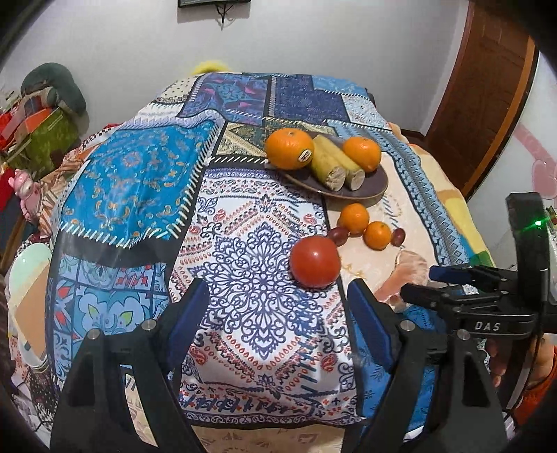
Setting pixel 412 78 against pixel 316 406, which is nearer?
pixel 316 406

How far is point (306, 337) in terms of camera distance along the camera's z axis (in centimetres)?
16.6

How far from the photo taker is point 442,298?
122 mm

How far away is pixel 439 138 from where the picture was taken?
1.59 m

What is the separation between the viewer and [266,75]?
560 millimetres

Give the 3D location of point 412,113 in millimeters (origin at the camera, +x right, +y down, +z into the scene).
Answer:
(1310, -1100, 1603)

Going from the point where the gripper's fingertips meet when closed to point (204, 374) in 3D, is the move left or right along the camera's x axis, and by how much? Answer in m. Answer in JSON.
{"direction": "left", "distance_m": 0.056}

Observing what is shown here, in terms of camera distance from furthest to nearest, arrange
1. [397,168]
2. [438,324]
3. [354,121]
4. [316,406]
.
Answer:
[354,121]
[397,168]
[438,324]
[316,406]

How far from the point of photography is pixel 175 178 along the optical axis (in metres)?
0.27

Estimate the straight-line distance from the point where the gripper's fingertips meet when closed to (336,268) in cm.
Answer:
7.6

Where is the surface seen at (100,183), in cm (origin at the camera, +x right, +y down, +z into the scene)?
(-24.8, -5.7, 21.5)

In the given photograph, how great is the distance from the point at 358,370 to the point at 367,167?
0.28m

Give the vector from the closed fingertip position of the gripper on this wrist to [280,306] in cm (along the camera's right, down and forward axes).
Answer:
(0.1, 3.9, 5.4)

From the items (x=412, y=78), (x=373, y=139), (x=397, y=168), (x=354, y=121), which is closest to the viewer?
(x=397, y=168)

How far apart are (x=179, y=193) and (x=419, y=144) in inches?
91.53

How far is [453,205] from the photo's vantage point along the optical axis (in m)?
0.33

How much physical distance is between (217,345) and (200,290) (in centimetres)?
7.8

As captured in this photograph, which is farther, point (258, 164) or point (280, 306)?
point (258, 164)

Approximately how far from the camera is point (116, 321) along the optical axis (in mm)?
150

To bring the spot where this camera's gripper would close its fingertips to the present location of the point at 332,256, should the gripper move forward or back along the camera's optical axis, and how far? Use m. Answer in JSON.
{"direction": "forward", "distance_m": 0.056}

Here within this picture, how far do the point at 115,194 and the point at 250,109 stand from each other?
13.73 inches

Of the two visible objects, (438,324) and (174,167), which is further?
(174,167)

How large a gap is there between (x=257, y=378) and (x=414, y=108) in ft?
7.63

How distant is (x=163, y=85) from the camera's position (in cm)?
97.2

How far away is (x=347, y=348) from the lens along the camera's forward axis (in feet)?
0.52

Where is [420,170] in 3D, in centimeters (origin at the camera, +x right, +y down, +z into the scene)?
(29.7, -11.4, 37.1)

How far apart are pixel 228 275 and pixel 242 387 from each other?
0.356 feet
